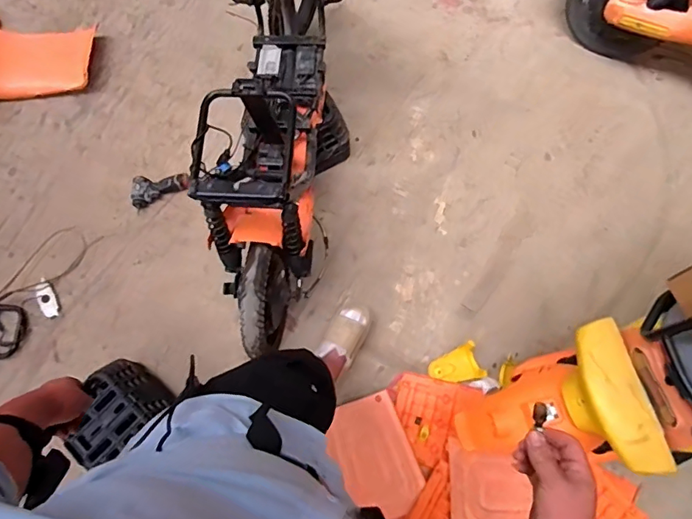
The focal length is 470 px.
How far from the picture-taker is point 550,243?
1714mm

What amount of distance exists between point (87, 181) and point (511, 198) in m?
1.59

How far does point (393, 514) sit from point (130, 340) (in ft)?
3.37

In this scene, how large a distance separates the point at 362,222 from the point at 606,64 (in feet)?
4.06

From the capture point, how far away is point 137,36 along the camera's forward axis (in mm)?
1990

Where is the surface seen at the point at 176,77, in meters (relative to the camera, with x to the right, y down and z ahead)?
(-0.694, -0.746, 1.936)

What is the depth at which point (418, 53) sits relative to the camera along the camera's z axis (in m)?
2.03

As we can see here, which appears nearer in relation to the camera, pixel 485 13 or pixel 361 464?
pixel 361 464

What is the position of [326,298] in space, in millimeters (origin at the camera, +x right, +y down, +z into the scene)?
(-69, 134, 1636)

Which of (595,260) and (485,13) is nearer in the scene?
(595,260)

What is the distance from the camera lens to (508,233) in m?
1.74

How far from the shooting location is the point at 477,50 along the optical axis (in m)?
2.01

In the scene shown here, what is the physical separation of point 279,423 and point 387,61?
1.76 metres

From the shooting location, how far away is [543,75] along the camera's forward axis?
6.358ft

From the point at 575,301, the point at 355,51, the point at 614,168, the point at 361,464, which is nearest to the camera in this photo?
the point at 361,464

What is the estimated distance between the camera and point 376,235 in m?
1.71

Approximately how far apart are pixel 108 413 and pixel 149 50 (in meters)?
1.48

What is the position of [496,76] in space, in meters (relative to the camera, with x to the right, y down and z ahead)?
(0.616, -0.751, 1.953)

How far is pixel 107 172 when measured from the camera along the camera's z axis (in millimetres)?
1778

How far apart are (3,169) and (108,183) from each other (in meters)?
0.41

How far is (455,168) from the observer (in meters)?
1.80

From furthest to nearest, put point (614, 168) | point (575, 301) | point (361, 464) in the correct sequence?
1. point (614, 168)
2. point (575, 301)
3. point (361, 464)

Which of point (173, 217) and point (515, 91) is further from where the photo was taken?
point (515, 91)
